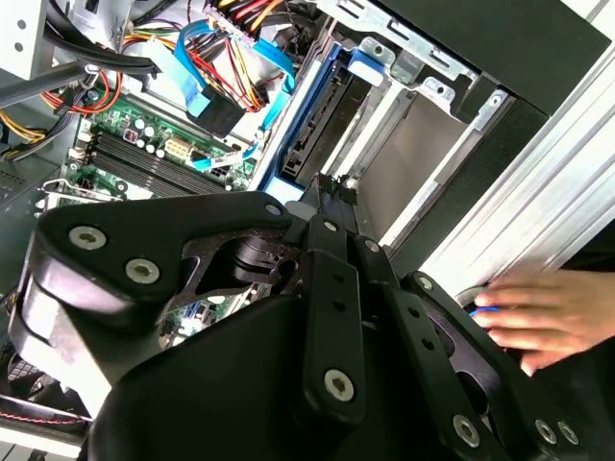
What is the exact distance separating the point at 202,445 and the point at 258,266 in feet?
0.204

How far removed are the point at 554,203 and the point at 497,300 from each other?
11.8 centimetres

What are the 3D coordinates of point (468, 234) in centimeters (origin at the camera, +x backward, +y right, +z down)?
(-41.4, 17.7, 0.7)

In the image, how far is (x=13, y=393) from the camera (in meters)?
0.317

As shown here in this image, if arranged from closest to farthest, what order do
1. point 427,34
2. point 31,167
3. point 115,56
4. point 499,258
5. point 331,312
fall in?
1. point 331,312
2. point 427,34
3. point 115,56
4. point 31,167
5. point 499,258

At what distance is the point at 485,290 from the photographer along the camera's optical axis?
0.429 meters

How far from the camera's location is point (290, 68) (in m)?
0.231

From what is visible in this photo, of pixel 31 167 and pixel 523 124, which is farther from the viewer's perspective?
pixel 31 167

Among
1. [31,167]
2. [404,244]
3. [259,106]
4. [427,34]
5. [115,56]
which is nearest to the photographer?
[427,34]

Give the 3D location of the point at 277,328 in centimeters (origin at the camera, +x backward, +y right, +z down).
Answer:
(-7.9, -0.6, 2.1)

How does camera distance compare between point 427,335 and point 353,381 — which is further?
point 427,335

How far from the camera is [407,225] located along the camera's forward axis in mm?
209

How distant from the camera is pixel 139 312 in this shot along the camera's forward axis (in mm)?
67

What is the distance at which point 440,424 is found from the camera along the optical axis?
2.61 inches

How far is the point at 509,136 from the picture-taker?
178 mm

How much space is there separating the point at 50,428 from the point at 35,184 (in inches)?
8.13

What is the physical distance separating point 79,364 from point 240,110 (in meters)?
0.100

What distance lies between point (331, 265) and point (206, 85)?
8.1 cm

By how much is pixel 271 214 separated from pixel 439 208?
117 millimetres

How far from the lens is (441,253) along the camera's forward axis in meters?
0.427

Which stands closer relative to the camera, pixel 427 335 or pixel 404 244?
pixel 427 335

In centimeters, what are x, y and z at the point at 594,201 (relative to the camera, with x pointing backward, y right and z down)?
(-39.1, 30.0, -2.8)

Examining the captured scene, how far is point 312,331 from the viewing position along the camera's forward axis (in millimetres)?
73
